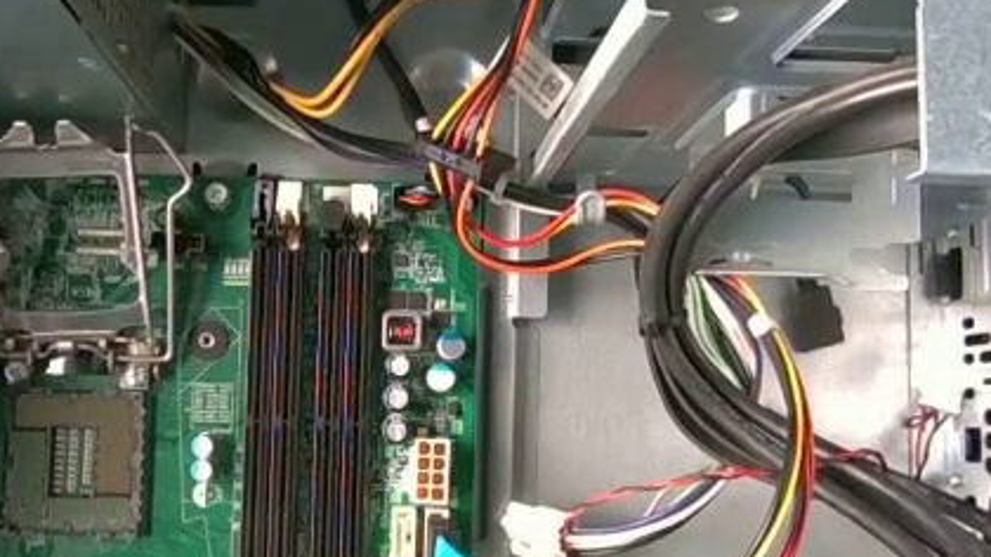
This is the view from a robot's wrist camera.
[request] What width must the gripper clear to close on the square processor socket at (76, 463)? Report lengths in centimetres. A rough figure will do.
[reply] About 4 centimetres.
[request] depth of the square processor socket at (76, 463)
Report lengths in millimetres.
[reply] About 271 millimetres.
